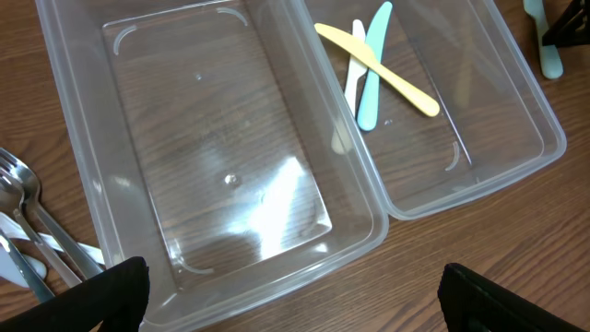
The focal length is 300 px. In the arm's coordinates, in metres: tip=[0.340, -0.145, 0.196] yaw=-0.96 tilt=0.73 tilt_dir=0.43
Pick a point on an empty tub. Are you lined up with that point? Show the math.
Empty tub: at (212, 138)
Spot straight below the gripper: (261, 253)
Gap right in the picture ≈ -0.055 m
Gap up in the picture ≈ 0.114 m
Picture right, in the arm's axes = (cos(yaw), sin(yaw)) = (cos(-0.96), sin(-0.96)) = (0.574, -0.819)
Picture up, in the arm's axes = (-sin(yaw), cos(yaw)) = (0.819, 0.574)
Move = gap right × picture right + gap up × picture up = -0.055 × (0.574, -0.819) + 0.114 × (0.819, 0.574) = (0.062, 0.110) m
New position = tip + move = (0.340, -0.145) + (0.062, 0.110) = (0.402, -0.035) m
Distance to move = √(0.062² + 0.110²) = 0.126 m
Lined up (within 0.02 m)? 0.126 ≥ 0.02, so no
